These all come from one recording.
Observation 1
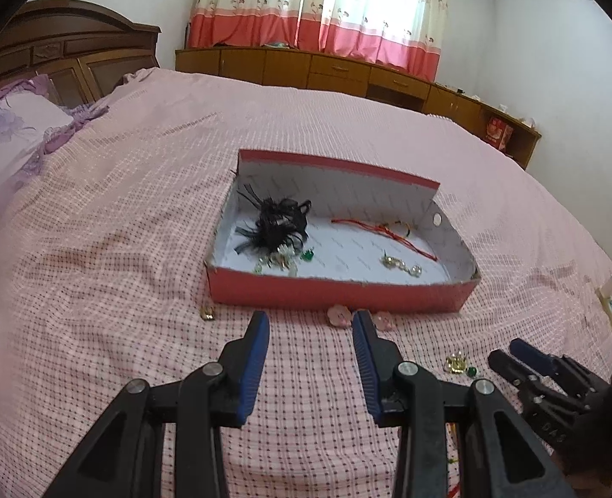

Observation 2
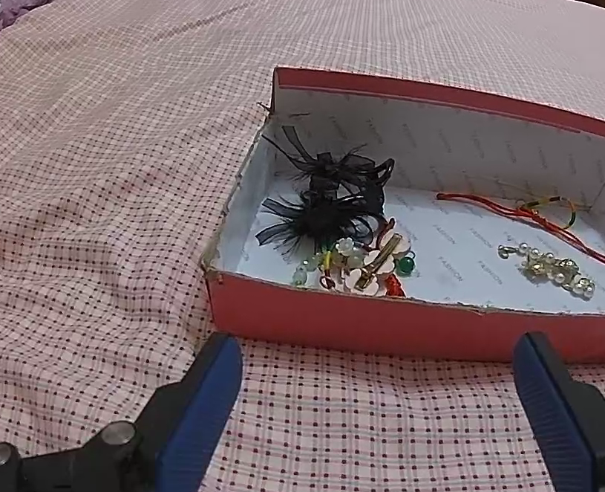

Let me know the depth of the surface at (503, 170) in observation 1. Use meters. Estimated at 0.764 m.
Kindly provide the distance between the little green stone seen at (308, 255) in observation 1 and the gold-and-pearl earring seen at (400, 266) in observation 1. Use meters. Close to 0.111 m.
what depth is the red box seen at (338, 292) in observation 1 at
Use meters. Close to 0.215 m.
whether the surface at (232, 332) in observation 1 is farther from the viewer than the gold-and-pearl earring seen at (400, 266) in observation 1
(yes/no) no
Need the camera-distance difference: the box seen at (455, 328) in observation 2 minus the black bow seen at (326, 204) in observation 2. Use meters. Just about -0.078 m.
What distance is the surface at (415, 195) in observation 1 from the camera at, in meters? Around 0.337 m.
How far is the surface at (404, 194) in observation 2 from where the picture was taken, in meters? About 0.337 m from the camera.
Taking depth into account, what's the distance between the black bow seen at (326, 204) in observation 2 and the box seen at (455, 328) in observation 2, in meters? approx 0.116 m
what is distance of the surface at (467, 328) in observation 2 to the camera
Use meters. 0.201 m from the camera.
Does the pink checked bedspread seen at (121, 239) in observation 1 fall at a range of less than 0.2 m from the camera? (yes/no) no
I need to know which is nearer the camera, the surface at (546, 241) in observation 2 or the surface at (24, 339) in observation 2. The surface at (24, 339) in observation 2 is closest.
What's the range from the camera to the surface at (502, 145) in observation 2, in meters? The surface at (502, 145) in observation 2 sits about 0.308 m away.
